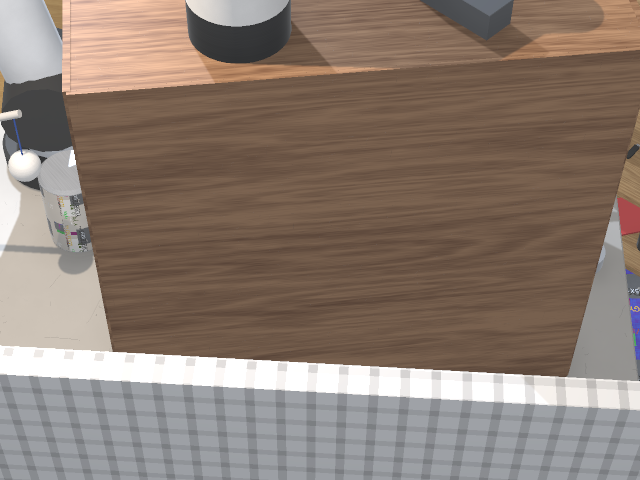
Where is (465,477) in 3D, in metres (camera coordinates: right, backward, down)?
(0.090, -0.797, 0.146)

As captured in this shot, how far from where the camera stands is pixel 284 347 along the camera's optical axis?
1.350m

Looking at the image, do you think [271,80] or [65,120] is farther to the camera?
[65,120]

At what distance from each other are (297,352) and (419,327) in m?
0.131

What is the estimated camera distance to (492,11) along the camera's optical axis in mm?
1080

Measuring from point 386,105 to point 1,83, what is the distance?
3.481ft

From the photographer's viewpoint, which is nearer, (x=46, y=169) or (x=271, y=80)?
(x=271, y=80)

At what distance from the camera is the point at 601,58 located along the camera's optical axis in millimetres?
1092

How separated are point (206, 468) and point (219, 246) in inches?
16.91

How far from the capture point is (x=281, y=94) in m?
1.078

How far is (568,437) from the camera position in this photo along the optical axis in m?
0.756

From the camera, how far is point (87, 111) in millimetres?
1066

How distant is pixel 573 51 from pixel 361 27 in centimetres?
18.0

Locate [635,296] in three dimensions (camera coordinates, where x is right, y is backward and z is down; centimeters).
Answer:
(63.0, -258.6, 11.3)

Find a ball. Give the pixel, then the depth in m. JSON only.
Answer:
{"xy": [24, 165], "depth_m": 1.383}

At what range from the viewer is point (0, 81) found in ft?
6.557

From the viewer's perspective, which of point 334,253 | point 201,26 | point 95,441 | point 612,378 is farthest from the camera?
point 612,378

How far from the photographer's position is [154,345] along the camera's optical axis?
4.330 ft
